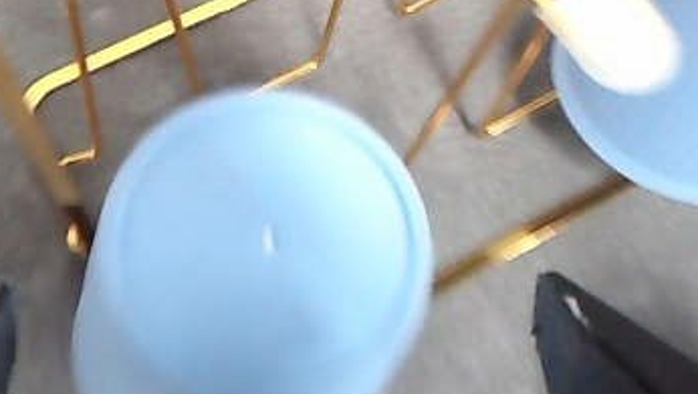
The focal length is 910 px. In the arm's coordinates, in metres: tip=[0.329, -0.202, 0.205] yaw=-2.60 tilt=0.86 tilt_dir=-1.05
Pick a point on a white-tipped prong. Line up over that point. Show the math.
White-tipped prong: at (606, 35)
Going straight down, the gripper lands at: (281, 351)
Gap right in the image ~ 0.064 m
Gap up in the image ~ 0.060 m
Image right, in the arm's axes = (cos(yaw), sin(yaw)) = (cos(-2.60), sin(-2.60)) = (-0.857, -0.516)
Image up, in the arm's axes = (-sin(yaw), cos(yaw)) = (0.516, -0.857)
Move = gap right * image right + gap up * image up = 0.064 * (-0.857, -0.516) + 0.060 * (0.516, -0.857) = (-0.024, -0.084) m
Target = tip + move = (0.329, -0.202) + (-0.024, -0.084) = (0.305, -0.286) m
Distance to move = sqrt((-0.024)**2 + (-0.084)**2) = 0.087 m
Already lined up (within 0.02 m)? 0.087 >= 0.02, so no
